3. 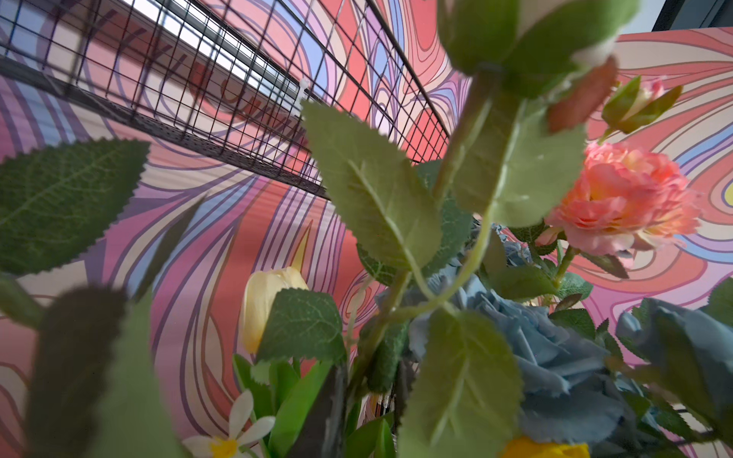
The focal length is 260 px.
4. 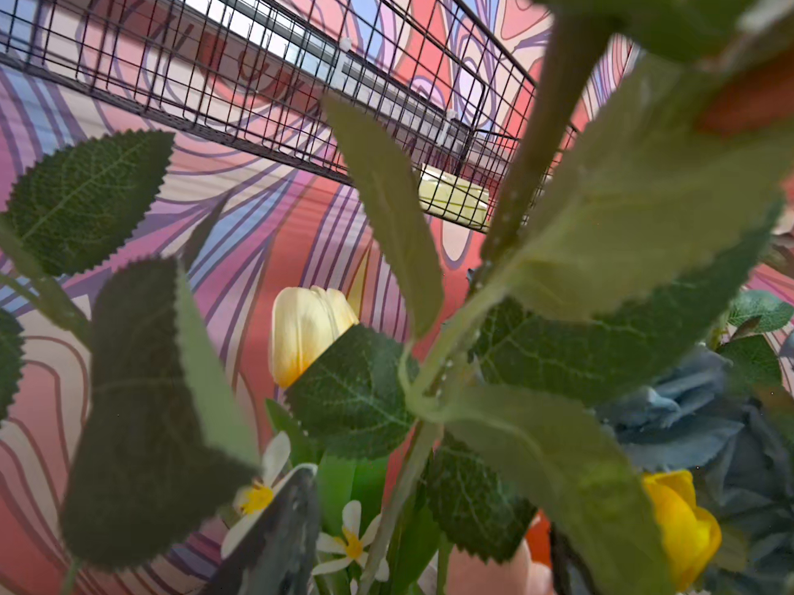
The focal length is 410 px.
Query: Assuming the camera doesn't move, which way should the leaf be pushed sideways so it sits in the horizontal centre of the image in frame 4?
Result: right
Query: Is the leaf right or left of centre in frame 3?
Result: left
